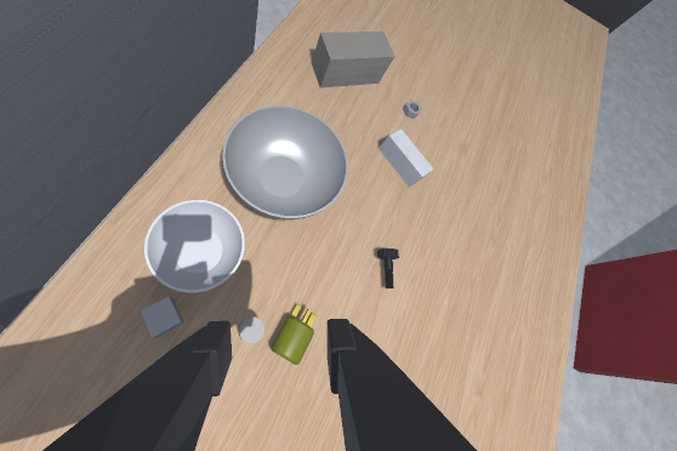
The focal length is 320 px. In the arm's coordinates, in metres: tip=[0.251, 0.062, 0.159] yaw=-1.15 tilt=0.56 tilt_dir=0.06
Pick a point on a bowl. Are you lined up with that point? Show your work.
Bowl: pixel (194, 246)
Spot straight below the gripper: (246, 332)
Error right in the picture ≈ -0.067 m
Error up in the picture ≈ 0.100 m
Picture right, in the arm's axes = (cos(yaw), sin(yaw)) = (cos(-1.15), sin(-1.15)) = (0.408, -0.913)
Picture up, in the arm's axes = (-sin(yaw), cos(yaw)) = (0.913, 0.408)
Move = error right * picture right + error up * picture up = -0.067 * (0.408, -0.913) + 0.100 * (0.913, 0.408) = (0.064, 0.102) m
New position = tip + move = (0.251, 0.062) + (0.064, 0.102) = (0.315, 0.164) m
Length of the move = sqrt(0.064^2 + 0.102^2) = 0.120 m
Lined up (within 0.02 m)? 0.120 >= 0.02, so no
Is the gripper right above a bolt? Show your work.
Bolt: pixel (387, 260)
Spot straight below the gripper: (246, 332)
Error right in the picture ≈ 0.186 m
Error up in the picture ≈ 0.089 m
Picture right, in the arm's axes = (cos(yaw), sin(yaw)) = (cos(-1.15), sin(-1.15)) = (0.408, -0.913)
Picture up, in the arm's axes = (-sin(yaw), cos(yaw)) = (0.913, 0.408)
Move = error right * picture right + error up * picture up = 0.186 * (0.408, -0.913) + 0.089 * (0.913, 0.408) = (0.157, -0.134) m
New position = tip + move = (0.251, 0.062) + (0.157, -0.134) = (0.408, -0.072) m
Length of the move = sqrt(0.157^2 + (-0.134)^2) = 0.206 m
Lined up (within 0.02 m)? 0.206 >= 0.02, so no
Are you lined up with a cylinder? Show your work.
Cylinder: pixel (251, 330)
Spot straight below the gripper: (246, 332)
Error right in the picture ≈ 0.005 m
Error up in the picture ≈ 0.002 m
Picture right, in the arm's axes = (cos(yaw), sin(yaw)) = (cos(-1.15), sin(-1.15)) = (0.408, -0.913)
Picture up, in the arm's axes = (-sin(yaw), cos(yaw)) = (0.913, 0.408)
Move = error right * picture right + error up * picture up = 0.005 * (0.408, -0.913) + 0.002 * (0.913, 0.408) = (0.004, -0.004) m
New position = tip + move = (0.251, 0.062) + (0.004, -0.004) = (0.255, 0.058) m
Length of the move = sqrt(0.004^2 + (-0.004)^2) = 0.006 m
Lined up (within 0.02 m)? 0.006 < 0.02, so yes
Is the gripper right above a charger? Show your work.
Charger: pixel (294, 336)
Spot straight below the gripper: (246, 332)
Error right in the picture ≈ 0.053 m
Error up in the picture ≈ -0.005 m
Picture right, in the arm's axes = (cos(yaw), sin(yaw)) = (cos(-1.15), sin(-1.15)) = (0.408, -0.913)
Picture up, in the arm's axes = (-sin(yaw), cos(yaw)) = (0.913, 0.408)
Move = error right * picture right + error up * picture up = 0.053 * (0.408, -0.913) + (-0.005) * (0.913, 0.408) = (0.017, -0.050) m
New position = tip + move = (0.251, 0.062) + (0.017, -0.050) = (0.268, 0.012) m
Length of the move = sqrt(0.017^2 + (-0.050)^2) = 0.053 m
Lined up (within 0.02 m)? 0.053 >= 0.02, so no
